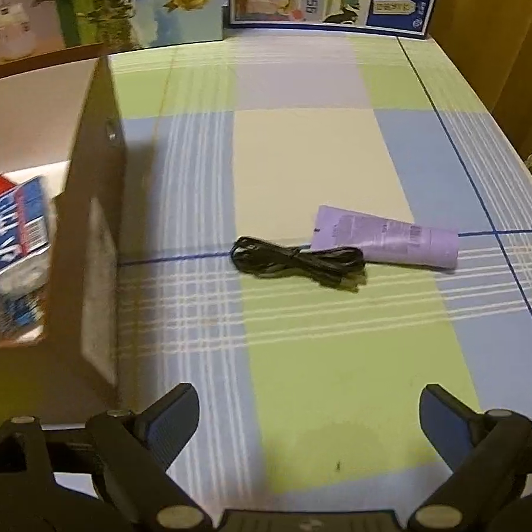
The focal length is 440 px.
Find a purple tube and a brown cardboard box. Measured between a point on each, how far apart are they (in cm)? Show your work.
Purple tube: at (385, 240), depth ≈ 32.0 cm
Brown cardboard box: at (40, 109), depth ≈ 29.4 cm
Difference across the image ≈ 30.0 cm
Depth difference = 32.0 − 29.4 = 2.6 cm
Distance = √(difference across the image² + depth difference²) = √(30.0² + 2.6²) = 30.1 cm
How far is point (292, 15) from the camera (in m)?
0.505
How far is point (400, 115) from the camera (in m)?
0.436
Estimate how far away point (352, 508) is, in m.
0.231
